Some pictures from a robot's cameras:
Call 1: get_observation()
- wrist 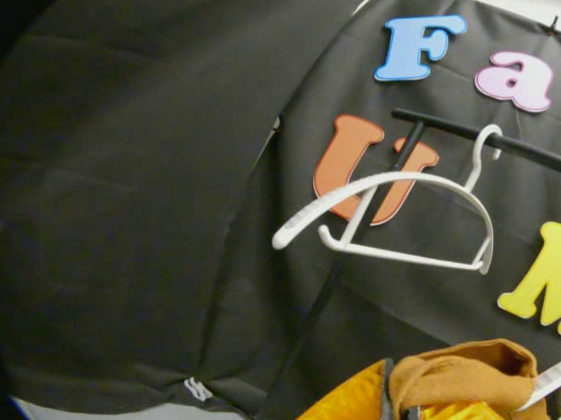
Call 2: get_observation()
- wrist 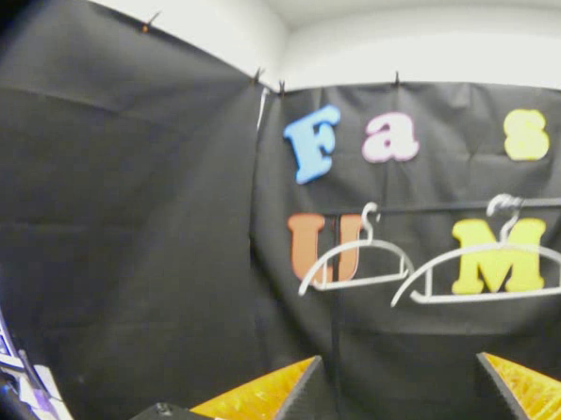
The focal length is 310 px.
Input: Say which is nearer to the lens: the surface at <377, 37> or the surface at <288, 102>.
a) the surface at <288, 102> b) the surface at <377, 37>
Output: a) the surface at <288, 102>
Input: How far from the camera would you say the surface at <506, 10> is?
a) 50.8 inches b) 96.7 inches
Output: a) 50.8 inches
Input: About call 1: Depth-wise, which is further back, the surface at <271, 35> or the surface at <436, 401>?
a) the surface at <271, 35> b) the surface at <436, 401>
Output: a) the surface at <271, 35>
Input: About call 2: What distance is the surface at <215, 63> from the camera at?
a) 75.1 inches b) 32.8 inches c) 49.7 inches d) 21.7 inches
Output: c) 49.7 inches
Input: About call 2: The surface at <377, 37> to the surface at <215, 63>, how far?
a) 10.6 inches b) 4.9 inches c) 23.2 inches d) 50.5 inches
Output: d) 50.5 inches
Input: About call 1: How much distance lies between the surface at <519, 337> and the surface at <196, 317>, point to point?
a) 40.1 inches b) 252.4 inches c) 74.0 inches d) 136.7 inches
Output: a) 40.1 inches
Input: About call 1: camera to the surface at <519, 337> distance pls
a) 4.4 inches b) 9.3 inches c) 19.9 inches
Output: c) 19.9 inches
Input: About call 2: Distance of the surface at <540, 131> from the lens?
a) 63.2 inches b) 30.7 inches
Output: b) 30.7 inches
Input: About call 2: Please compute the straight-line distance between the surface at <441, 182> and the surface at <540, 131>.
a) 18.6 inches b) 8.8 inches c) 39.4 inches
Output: a) 18.6 inches
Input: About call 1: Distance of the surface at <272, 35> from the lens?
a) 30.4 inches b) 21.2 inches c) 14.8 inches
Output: a) 30.4 inches
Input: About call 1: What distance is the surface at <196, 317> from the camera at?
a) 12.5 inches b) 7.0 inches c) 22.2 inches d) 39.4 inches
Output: d) 39.4 inches
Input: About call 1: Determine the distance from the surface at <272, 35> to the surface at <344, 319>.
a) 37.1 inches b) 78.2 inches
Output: a) 37.1 inches
